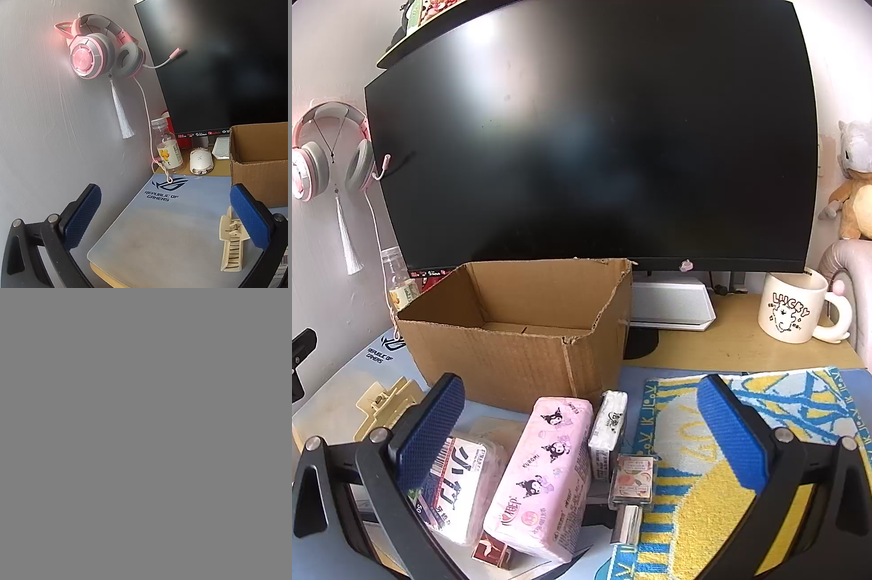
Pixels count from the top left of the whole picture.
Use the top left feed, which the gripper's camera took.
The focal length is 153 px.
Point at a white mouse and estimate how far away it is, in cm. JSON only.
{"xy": [200, 161], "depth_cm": 38.3}
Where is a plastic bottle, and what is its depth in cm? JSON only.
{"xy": [168, 147], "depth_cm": 38.7}
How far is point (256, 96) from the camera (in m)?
0.276
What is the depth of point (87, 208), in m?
0.078
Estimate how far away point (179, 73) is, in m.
0.311
